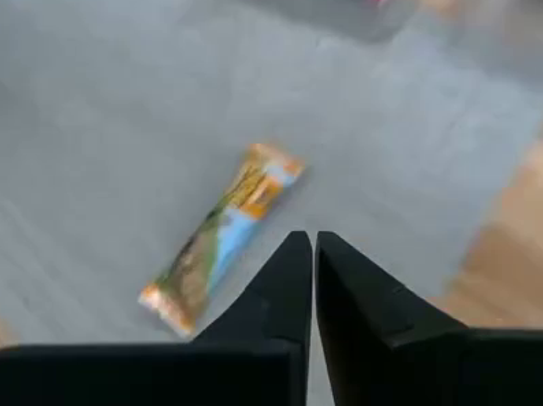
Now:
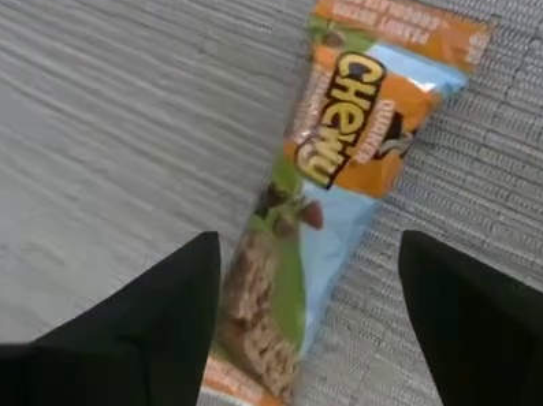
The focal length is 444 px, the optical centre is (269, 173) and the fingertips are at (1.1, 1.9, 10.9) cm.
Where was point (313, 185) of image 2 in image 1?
[230, 208]
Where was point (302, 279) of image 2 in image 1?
[215, 249]
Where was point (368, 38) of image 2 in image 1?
[266, 161]
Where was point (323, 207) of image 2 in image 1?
[232, 217]
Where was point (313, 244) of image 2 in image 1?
[225, 232]
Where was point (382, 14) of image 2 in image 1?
[268, 151]
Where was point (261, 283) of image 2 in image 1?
[197, 249]
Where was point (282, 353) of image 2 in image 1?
[198, 286]
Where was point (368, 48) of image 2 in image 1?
[264, 164]
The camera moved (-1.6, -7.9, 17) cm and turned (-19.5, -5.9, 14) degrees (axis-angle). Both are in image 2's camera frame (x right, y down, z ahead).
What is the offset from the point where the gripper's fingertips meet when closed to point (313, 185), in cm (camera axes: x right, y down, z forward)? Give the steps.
Same point in image 1: (230, 208)
Lens distortion: small
With the camera's turn undone = (230, 208) rotated by (19.5, 5.9, -14) degrees = (266, 59)
Shift in y = 59 − 185 = -126 px
Pixels from centre = 59 − 173 = -114 px
Depth = (focal length × move down − pixels from centre × move ahead) ÷ shift = (444 × (-7.9) − (-114) × 17) ÷ (-126) = (-3507.6 − (-1938)) ÷ (-126) = -1569.6 ÷ (-126) = 12.5 cm
Right of the camera = (x − centre x) × depth ÷ focal length = (313 − 269) × 12.5 ÷ 444 = 1.2 cm
Down from the camera = (y − centre y) × depth ÷ focal length = (185 − 173) × 12.5 ÷ 444 = 0.3 cm
From the fingertips = (right, down, depth) − fingertips = (1.2, 0.3, 12.5) − (1.1, 1.9, 10.9) = (0.1, -1.6, 1.6) cm
Would the fingertips close on that exact spot? no
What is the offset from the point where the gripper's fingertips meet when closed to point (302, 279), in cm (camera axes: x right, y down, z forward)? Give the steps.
Same point in image 1: (215, 249)
Lens distortion: small
With the camera's turn undone = (215, 249) rotated by (19.5, 5.9, -14) degrees = (262, 103)
Shift in y = 103 − 279 = -176 px
Pixels from centre = 103 − 173 = -70 px
Depth = (focal length × move down − pixels from centre × move ahead) ÷ shift = (444 × (-7.9) − (-70) × 17) ÷ (-176) = (-3507.6 − (-1190)) ÷ (-176) = -2317.6 ÷ (-176) = 13.2 cm
Right of the camera = (x − centre x) × depth ÷ focal length = (302 − 269) × 13.2 ÷ 444 = 1.0 cm
Down from the camera = (y − centre y) × depth ÷ focal length = (279 − 173) × 13.2 ÷ 444 = 3.2 cm
From the fingertips = (right, down, depth) − fingertips = (1.0, 3.2, 13.2) − (1.1, 1.9, 10.9) = (-0.1, 1.3, 2.3) cm
Would the fingertips close on that exact spot? no
